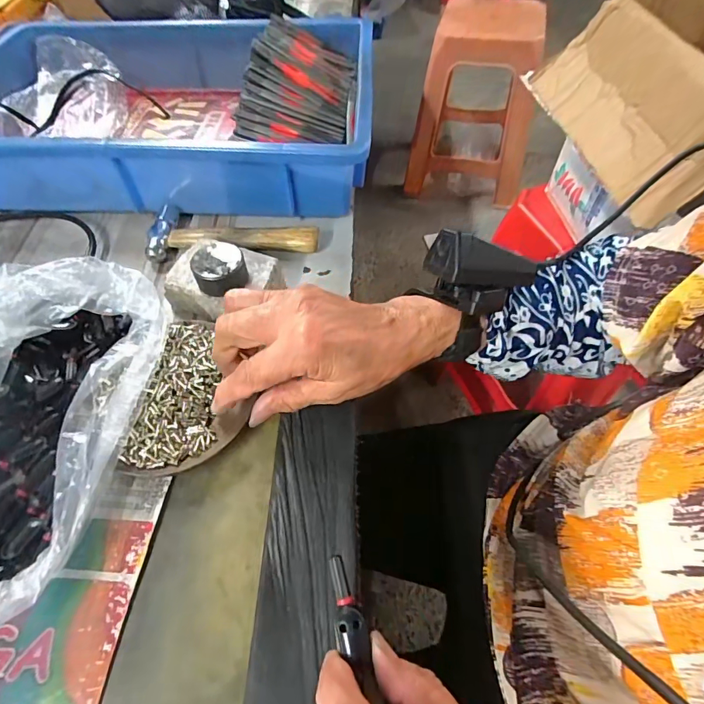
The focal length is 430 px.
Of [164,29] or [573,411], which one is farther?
[164,29]

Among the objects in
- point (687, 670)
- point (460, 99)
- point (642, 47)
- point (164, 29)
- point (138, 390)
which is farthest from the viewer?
point (460, 99)

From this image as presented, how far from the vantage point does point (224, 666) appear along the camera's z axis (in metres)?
0.212

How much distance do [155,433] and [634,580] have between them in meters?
0.276

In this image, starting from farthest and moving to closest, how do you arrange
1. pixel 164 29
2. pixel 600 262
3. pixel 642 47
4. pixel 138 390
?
pixel 164 29
pixel 642 47
pixel 600 262
pixel 138 390

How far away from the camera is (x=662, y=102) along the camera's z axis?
1.268ft

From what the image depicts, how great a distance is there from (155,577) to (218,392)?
0.106 m

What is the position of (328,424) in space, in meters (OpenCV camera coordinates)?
(-0.015, 0.047, 0.280)

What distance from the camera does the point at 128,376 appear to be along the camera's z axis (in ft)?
0.934

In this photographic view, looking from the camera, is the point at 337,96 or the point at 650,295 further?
the point at 337,96

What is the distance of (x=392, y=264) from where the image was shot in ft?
4.414

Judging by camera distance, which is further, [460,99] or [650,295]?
[460,99]

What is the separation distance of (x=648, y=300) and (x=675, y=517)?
14.1 centimetres

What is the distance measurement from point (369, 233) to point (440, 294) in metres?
1.193

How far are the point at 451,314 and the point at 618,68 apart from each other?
0.363 meters

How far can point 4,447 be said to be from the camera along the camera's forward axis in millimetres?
264

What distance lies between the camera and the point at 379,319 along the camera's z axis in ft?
0.870

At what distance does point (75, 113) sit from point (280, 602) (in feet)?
1.835

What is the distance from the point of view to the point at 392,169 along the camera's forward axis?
157.2 centimetres

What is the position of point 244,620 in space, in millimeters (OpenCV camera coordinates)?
(-56, 140, 224)

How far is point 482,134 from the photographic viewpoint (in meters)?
1.736

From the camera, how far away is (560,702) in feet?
0.882

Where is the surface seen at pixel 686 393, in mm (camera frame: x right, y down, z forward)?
(172, 21, 228)
